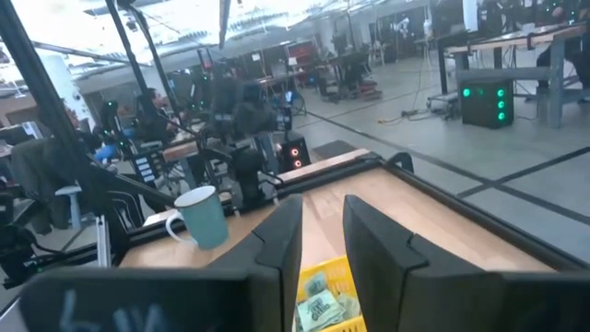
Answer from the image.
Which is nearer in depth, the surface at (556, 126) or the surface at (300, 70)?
surface at (556, 126)

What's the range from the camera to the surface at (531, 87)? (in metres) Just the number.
3.32

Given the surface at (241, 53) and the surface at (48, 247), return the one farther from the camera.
surface at (241, 53)

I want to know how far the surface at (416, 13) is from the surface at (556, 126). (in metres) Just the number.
2.82

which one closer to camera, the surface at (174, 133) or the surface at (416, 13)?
surface at (174, 133)

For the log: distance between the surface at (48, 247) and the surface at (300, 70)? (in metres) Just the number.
3.99

